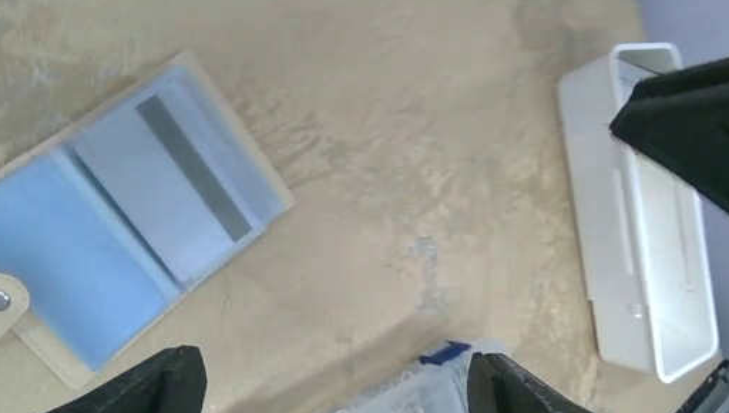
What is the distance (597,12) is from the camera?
57.0 cm

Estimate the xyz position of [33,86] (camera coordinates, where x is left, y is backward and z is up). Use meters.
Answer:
(0.161, -0.303, 0.058)

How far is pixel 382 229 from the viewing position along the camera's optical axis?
414 mm

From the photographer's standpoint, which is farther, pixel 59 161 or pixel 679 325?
pixel 679 325

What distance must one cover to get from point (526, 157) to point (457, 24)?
11.7 cm

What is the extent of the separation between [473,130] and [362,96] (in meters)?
0.101

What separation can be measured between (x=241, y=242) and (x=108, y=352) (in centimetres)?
8.8

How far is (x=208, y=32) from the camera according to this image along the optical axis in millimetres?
357

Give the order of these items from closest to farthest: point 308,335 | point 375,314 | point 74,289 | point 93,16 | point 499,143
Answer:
point 74,289 → point 93,16 → point 308,335 → point 375,314 → point 499,143

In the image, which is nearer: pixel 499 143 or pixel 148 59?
pixel 148 59

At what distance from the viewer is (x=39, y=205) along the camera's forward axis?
28.9 centimetres

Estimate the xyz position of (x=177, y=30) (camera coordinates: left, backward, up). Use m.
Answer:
(0.103, -0.347, 0.096)

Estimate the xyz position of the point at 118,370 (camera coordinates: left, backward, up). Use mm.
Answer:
(127, -311, -85)

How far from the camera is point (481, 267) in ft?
1.520

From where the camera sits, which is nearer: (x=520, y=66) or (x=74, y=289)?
(x=74, y=289)

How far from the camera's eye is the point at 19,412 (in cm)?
28.4

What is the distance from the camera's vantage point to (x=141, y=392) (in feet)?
0.353

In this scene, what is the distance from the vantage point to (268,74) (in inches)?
14.80

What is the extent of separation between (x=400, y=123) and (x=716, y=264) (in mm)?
470

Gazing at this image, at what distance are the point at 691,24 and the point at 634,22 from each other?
0.075 metres

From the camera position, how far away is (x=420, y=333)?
1.396 ft

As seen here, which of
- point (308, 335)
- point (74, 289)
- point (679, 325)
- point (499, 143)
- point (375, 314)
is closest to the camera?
point (74, 289)
